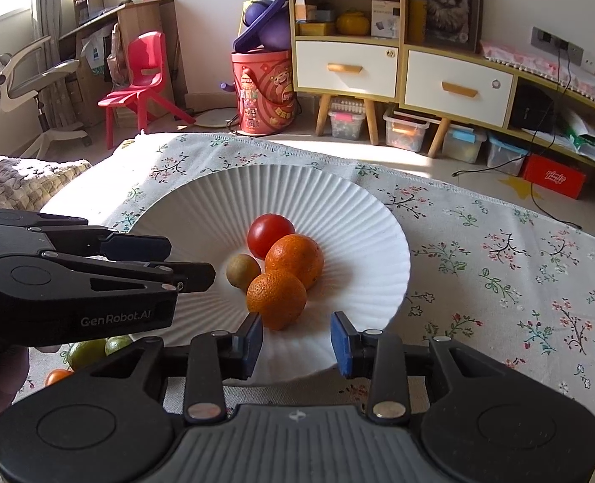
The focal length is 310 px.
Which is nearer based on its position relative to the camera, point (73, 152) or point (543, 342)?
point (543, 342)

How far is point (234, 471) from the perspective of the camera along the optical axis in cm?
4.0

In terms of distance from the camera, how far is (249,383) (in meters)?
0.139

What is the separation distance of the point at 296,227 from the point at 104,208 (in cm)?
23.7

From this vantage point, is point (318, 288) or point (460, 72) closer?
point (318, 288)

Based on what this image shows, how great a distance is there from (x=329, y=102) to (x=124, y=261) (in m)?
1.097

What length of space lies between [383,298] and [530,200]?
103.9 centimetres

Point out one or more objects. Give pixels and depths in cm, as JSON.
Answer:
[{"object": "plate", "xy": [341, 196], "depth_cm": 26.5}]

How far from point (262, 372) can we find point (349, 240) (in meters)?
0.128

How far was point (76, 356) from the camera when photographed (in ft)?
0.539

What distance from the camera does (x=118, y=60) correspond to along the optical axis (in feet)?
3.885

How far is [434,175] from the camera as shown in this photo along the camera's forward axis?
0.986 metres

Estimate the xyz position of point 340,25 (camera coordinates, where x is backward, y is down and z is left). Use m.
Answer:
(-0.958, -0.803, -0.158)

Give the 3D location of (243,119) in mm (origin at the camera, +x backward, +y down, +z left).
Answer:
(-1240, -516, 228)

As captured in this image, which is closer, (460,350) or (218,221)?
(460,350)

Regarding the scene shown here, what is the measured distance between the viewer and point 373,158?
3.515 feet

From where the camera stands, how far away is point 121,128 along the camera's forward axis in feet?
4.694

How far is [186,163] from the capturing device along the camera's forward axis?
1.240 feet
